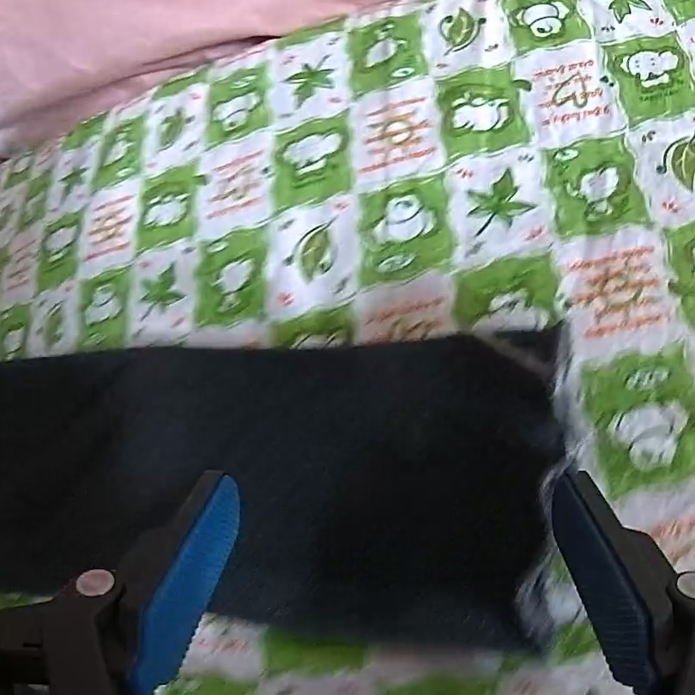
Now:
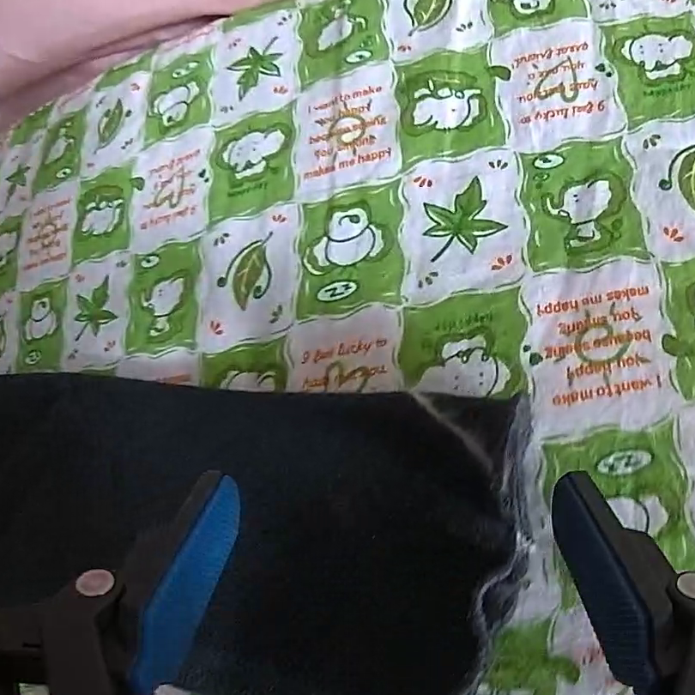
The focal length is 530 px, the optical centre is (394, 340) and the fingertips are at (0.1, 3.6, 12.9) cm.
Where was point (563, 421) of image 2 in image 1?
[595, 349]
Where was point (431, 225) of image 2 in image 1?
[473, 207]
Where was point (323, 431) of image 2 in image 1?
[389, 375]
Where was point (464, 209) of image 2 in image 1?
[500, 194]
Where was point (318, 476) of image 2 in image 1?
[385, 413]
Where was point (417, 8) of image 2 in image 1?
[450, 32]
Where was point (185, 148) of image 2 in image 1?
[248, 149]
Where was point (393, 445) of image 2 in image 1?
[455, 378]
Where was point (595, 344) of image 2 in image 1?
[615, 291]
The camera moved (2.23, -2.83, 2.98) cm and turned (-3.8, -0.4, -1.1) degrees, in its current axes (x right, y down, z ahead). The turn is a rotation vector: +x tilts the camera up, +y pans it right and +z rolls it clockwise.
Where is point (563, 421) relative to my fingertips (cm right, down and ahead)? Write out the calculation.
In image 1: (595, 349)
Lens distortion: small
Corrected for the turn = (595, 349) rotated by (3.8, 0.4, 1.1) degrees = (600, 318)
Parallax in y = 318 - 421 = -103 px
Pixels from centre = 318 - 340 = -22 px
Depth = (focal length * move down - pixels from centre * move ahead) / parallax = (530 * (-2.83) - (-22) * 2.98) / (-103) = (-1499.9 - (-65.56)) / (-103) = -1434.34 / (-103) = 13.9 cm
Right of the camera ≈ 4.6 cm
Down from the camera ≈ 2.2 cm
Offset = (right, down, depth) - fingertips = (4.6, 2.2, 13.9) - (0.1, 3.6, 12.9) = (4.5, -1.4, 1.0) cm
Is that point where the fingertips would close? maybe
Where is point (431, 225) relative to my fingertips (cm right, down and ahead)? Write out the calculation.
In image 1: (473, 207)
Lens distortion: small
Corrected for the turn = (473, 207) rotated by (3.8, 0.4, 1.1) degrees = (481, 170)
Parallax in y = 170 - 225 = -55 px
Pixels from centre = 170 - 340 = -170 px
Depth = (focal length * move down - pixels from centre * move ahead) / parallax = (530 * (-2.83) - (-170) * 2.98) / (-55) = (-1499.9 - (-506.6)) / (-55) = -993.3 / (-55) = 18.1 cm
Right of the camera = (x - centre x) * depth / focal length = (431 - 394) * 18.1 / 530 = 1.3 cm
Down from the camera = (y - centre y) * depth / focal length = (225 - 340) * 18.1 / 530 = -3.9 cm
Offset = (right, down, depth) - fingertips = (1.3, -3.9, 18.1) - (0.1, 3.6, 12.9) = (1.2, -7.5, 5.2) cm
Is that point where the fingertips would close? no
